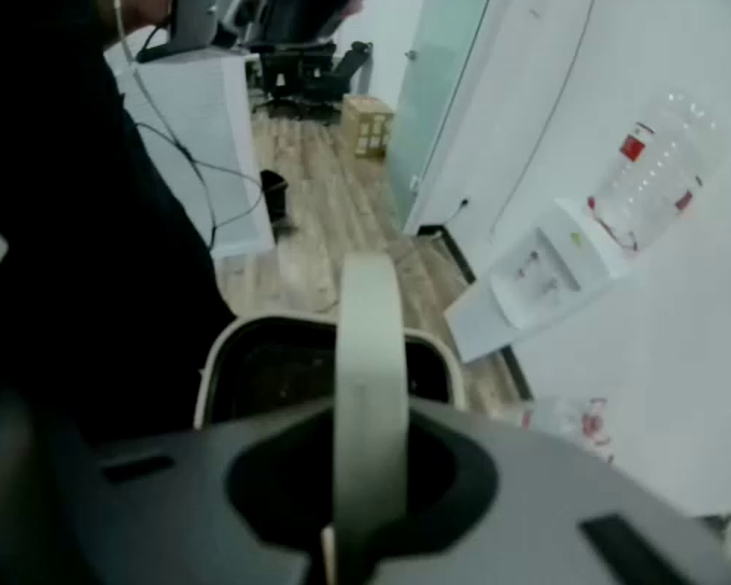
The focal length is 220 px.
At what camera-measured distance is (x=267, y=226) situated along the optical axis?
46.15 inches

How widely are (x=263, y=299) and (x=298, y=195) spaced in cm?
93.6

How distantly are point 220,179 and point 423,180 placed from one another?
1051 mm

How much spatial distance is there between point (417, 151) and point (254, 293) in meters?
1.269

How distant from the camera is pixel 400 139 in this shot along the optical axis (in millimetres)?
1455

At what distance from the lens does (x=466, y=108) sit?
80.5cm

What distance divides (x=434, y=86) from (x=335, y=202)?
101.9 centimetres

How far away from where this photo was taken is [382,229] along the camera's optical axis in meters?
1.524

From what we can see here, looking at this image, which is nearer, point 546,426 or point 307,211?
point 546,426

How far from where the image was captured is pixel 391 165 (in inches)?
66.56

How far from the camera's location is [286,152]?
1968 millimetres

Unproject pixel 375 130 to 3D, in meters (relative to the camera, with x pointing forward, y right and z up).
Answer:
(1.851, 0.094, 1.558)

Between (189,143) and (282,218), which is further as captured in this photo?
(282,218)

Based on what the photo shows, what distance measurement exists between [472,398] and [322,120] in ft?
11.331

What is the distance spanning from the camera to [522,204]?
884 millimetres

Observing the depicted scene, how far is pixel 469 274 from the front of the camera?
133.2 centimetres

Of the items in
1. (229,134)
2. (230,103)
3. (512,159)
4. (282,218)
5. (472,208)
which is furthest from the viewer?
(282,218)

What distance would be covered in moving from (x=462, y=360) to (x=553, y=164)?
3.323ft

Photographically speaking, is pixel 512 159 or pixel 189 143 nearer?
pixel 189 143

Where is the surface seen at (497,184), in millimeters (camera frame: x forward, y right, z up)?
(997, 692, 562)

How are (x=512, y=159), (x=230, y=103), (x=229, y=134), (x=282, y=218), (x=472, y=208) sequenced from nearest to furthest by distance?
(x=230, y=103) → (x=229, y=134) → (x=512, y=159) → (x=472, y=208) → (x=282, y=218)

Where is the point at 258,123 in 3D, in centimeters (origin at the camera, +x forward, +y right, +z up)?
(237.1, -143.2, 227.0)

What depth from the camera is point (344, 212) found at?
1.562 m
